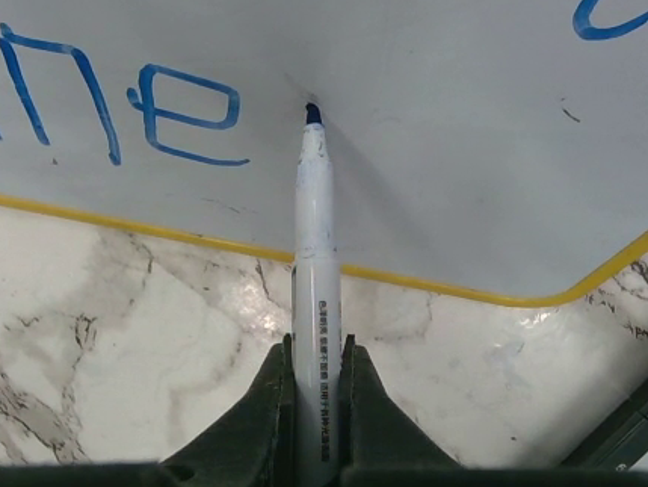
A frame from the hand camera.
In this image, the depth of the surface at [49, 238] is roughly 0.210 meters.
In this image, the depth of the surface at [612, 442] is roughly 0.190 meters.
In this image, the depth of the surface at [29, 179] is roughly 0.185 meters.
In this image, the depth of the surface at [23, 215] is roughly 0.209 meters.
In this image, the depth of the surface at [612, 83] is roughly 0.114 meters.
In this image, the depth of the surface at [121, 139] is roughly 0.159 meters.
